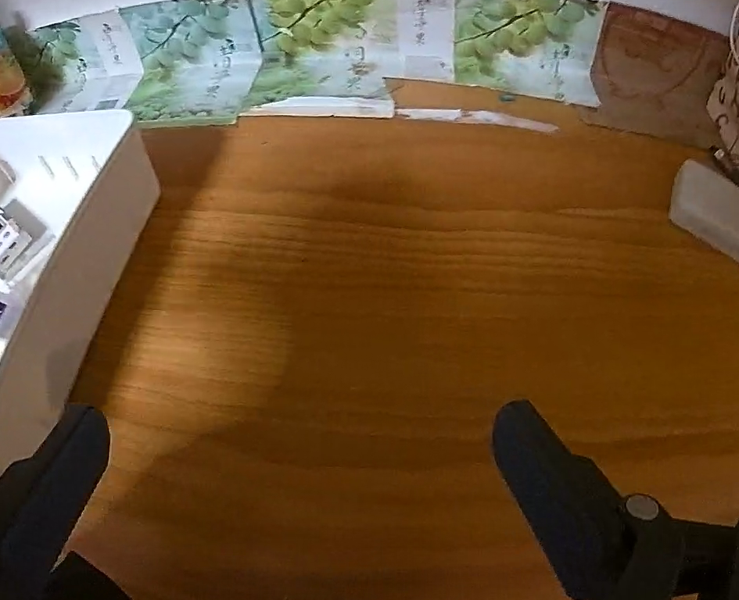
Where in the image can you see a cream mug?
Not in frame
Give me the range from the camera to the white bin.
28.6 cm
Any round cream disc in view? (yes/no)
No
